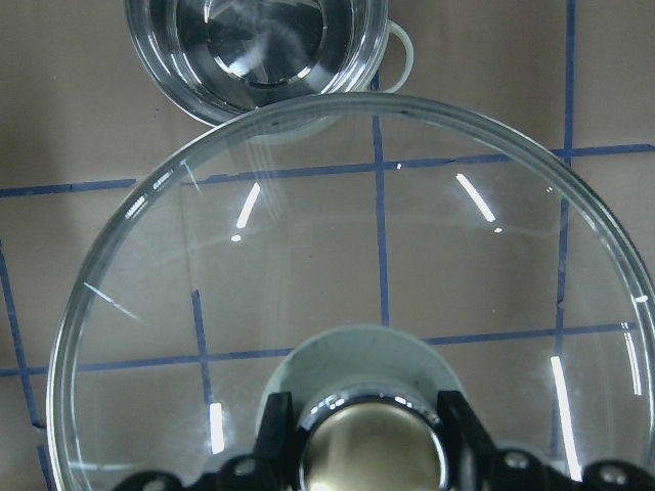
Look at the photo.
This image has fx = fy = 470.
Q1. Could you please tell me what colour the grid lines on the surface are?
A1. Dark blue

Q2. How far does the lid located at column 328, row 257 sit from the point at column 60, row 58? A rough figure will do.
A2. 0.39 m

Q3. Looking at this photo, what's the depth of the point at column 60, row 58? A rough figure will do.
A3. Around 0.55 m.

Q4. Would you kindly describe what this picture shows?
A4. A dark gripper is at the knob of a clear, round glass lid, with a shiny metal pot beyond it on a brownish surface marked with a grid of lines.

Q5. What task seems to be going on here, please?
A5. Moving a pot lid with a gripper

